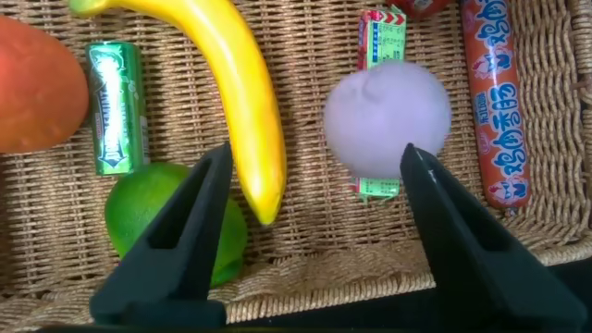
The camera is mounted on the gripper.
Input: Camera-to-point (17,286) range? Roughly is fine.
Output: Roughly 0.19 m from the viewpoint.
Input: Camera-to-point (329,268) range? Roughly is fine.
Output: Roughly 0.19 m from the viewpoint.
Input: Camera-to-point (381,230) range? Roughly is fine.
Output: Roughly 0.22 m from the viewpoint.
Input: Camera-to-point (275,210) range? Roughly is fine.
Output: Roughly 0.17 m from the viewpoint.
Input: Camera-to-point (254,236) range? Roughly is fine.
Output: Roughly 0.21 m from the viewpoint.
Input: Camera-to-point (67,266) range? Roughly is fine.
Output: Roughly 0.20 m from the viewpoint.
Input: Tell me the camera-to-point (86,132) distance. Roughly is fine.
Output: I'd estimate 0.20 m.
